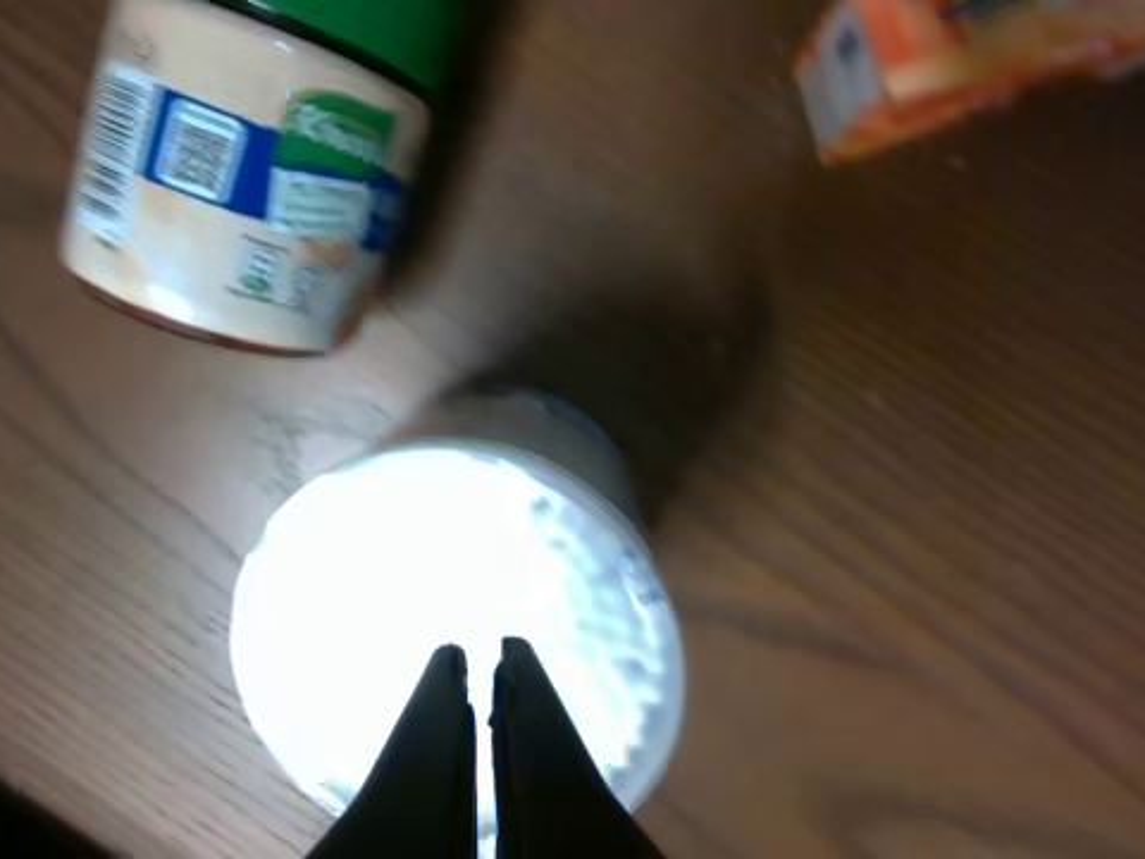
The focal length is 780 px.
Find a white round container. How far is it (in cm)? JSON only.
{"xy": [463, 540], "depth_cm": 11.8}
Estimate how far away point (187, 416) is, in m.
0.22
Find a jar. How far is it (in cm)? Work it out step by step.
Position in the image: (256, 118)
Edge pixels: (86, 110), (404, 187)
Apparent span = sqrt((404 - 86)**2 + (187 - 110)**2) = 327 px
Real span ~ 6.2 cm
Distance = focal length * real span / apparent span = 780 * 6.2 / 327 = 14.8 cm
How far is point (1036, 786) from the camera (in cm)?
20.7
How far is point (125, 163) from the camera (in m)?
0.14
